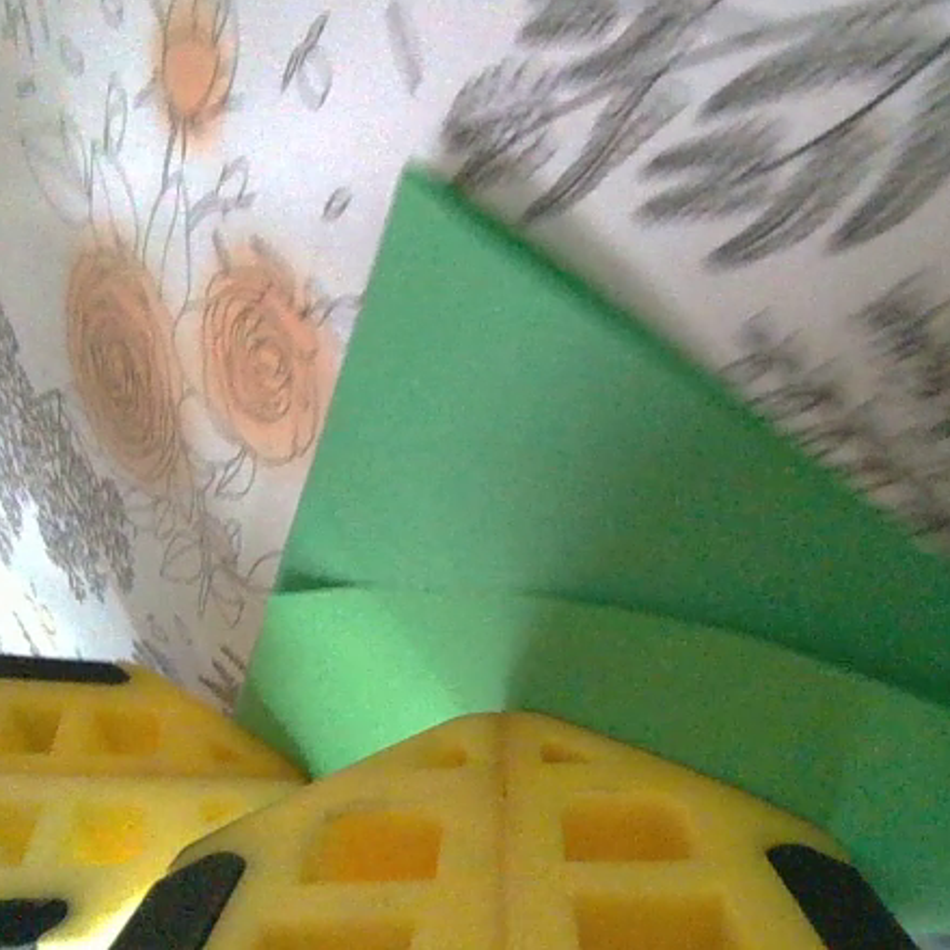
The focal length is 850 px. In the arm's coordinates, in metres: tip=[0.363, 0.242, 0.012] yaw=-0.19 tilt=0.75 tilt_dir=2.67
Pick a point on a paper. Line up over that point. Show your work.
Paper: at (532, 454)
Spot straight below the gripper: (513, 746)
Gap right in the picture ≈ 0.005 m
Gap up in the picture ≈ 0.036 m
Picture right, in the arm's axes = (cos(yaw), sin(yaw)) = (cos(-0.19), sin(-0.19)) = (0.982, -0.189)
Picture up, in the arm's axes = (-sin(yaw), cos(yaw)) = (0.189, 0.982)
Move = gap right × picture right + gap up × picture up = 0.005 × (0.982, -0.189) + 0.036 × (0.189, 0.982) = (0.012, 0.034) m
Goal = tip + move = (0.363, 0.242) + (0.012, 0.034) = (0.375, 0.276) m
Length of the move = √(0.012² + 0.034²) = 0.036 m
Lined up before moving (within 0.02 m)? 0.036 ≥ 0.02, so no
